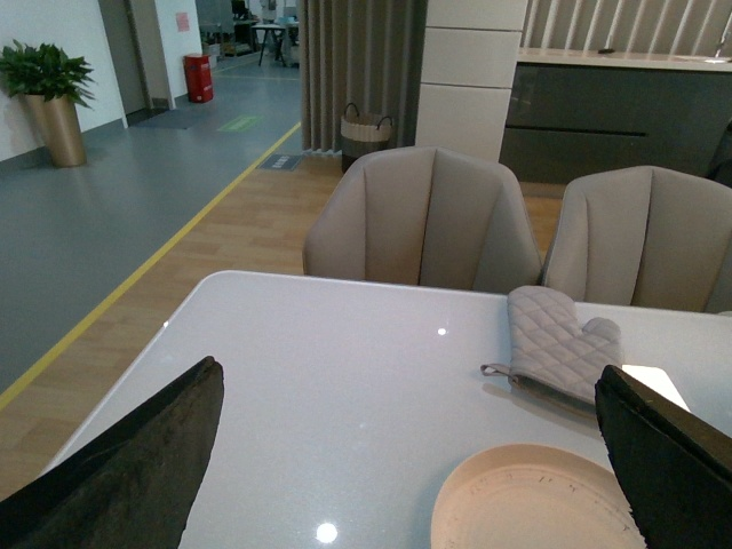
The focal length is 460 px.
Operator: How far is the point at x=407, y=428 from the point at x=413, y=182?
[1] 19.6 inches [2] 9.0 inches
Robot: 1
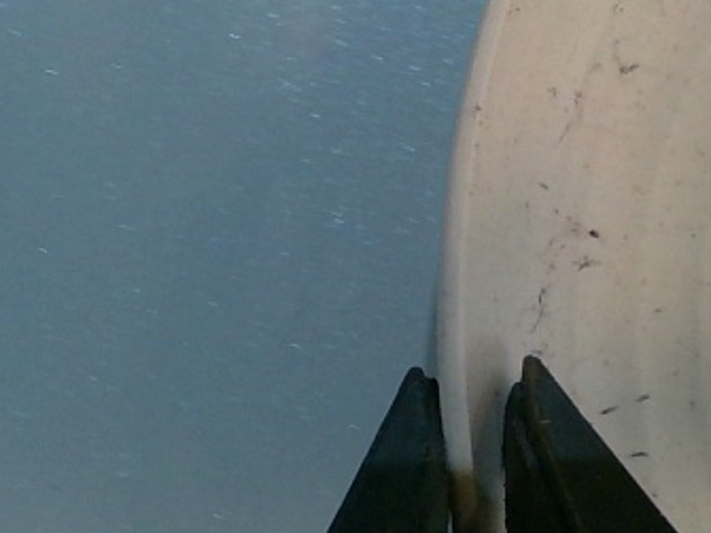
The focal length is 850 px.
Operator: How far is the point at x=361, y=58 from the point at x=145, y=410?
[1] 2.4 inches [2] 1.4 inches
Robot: 1
